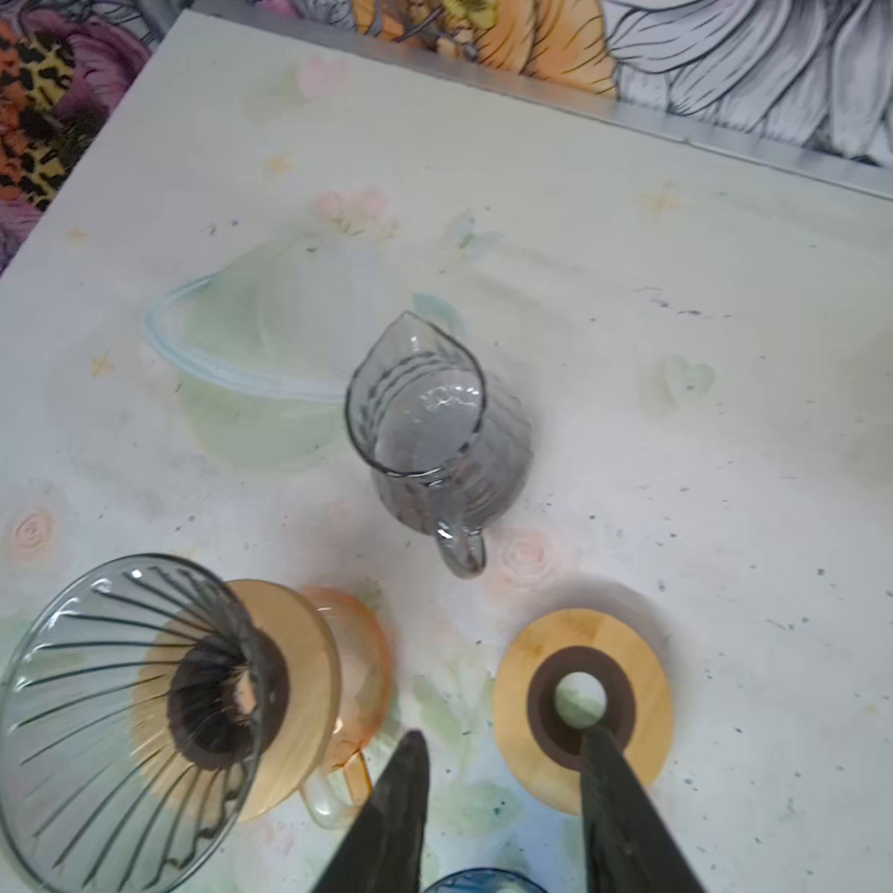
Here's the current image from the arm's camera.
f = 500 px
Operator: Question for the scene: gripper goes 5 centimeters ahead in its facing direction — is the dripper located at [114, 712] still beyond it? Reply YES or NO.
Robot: YES
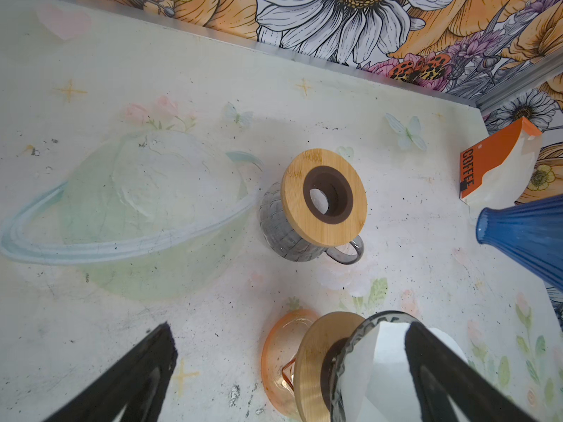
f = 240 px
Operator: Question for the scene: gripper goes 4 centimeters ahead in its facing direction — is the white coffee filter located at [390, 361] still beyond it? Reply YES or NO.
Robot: NO
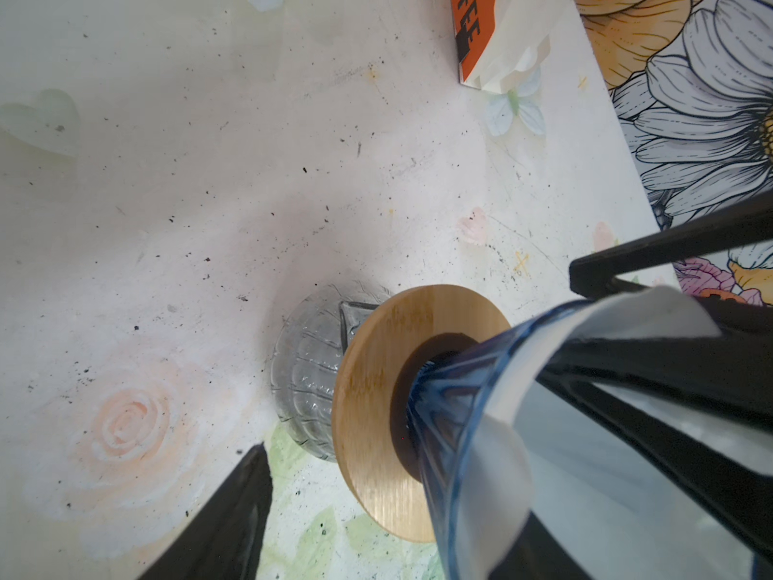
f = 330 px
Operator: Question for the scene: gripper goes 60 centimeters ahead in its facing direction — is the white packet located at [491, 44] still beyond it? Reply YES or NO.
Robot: NO
